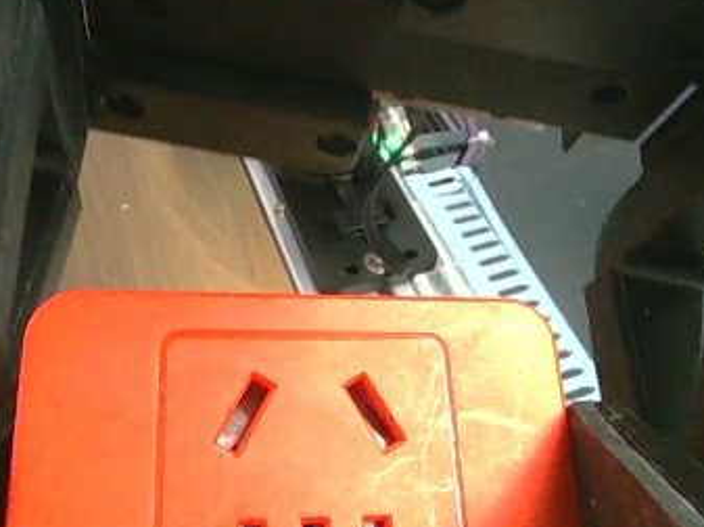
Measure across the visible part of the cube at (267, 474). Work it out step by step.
Physical span ≈ 5.7 cm
Opposite edges: (9, 474), (573, 474)
Span in pixels = 573 - 9 = 564 px
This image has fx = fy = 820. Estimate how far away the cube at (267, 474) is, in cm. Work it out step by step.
Depth = focal length * physical span / span in pixels = 820 * 5.7 / 564 = 8.3 cm
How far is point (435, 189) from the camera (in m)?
0.51
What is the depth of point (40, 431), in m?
0.08
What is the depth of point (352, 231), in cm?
46.9
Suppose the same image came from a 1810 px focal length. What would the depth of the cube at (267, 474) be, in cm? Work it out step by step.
Depth = focal length * physical span / span in pixels = 1810 * 5.7 / 564 = 18.3 cm
